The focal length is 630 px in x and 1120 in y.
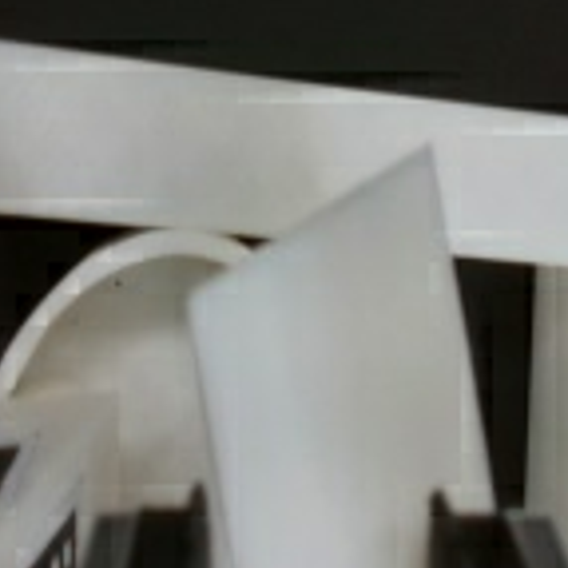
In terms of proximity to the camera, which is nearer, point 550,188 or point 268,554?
point 268,554

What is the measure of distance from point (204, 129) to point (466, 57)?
8.3cm

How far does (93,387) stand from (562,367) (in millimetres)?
124

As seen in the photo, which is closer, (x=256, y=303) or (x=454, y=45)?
(x=256, y=303)

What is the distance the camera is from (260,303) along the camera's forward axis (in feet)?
0.303

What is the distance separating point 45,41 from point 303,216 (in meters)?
0.072

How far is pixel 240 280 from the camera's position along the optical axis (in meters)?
0.092

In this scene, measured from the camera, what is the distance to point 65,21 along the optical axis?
0.158m

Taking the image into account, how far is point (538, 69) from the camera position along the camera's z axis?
0.596ft

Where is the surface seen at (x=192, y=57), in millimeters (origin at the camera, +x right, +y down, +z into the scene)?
(-24, -34, 164)

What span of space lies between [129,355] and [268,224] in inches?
1.70

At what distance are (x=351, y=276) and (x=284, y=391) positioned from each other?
1.5 cm

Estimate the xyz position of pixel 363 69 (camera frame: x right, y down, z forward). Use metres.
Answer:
(0.022, -0.033, 0.172)

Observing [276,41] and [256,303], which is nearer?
[256,303]

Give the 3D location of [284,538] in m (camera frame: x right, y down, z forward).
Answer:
(0.000, 0.018, 0.080)

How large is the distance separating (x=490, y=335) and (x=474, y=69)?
44 mm

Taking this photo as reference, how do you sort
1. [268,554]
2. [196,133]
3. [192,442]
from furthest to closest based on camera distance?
[192,442] → [196,133] → [268,554]

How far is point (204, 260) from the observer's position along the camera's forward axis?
0.156m

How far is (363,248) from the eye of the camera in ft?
0.317

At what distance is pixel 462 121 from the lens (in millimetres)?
147

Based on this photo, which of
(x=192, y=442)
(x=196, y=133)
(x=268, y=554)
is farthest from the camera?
(x=192, y=442)

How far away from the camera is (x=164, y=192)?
0.135 m

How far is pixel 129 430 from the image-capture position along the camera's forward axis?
159 millimetres
